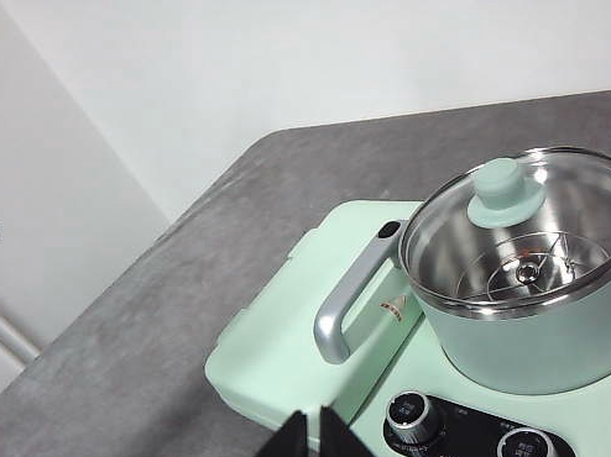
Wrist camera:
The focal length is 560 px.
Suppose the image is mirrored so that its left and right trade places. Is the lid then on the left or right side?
Left.

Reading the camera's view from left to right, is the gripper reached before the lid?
Yes.

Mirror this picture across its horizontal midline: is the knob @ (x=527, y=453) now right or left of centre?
Right.

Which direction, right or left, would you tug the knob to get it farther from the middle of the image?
Right.

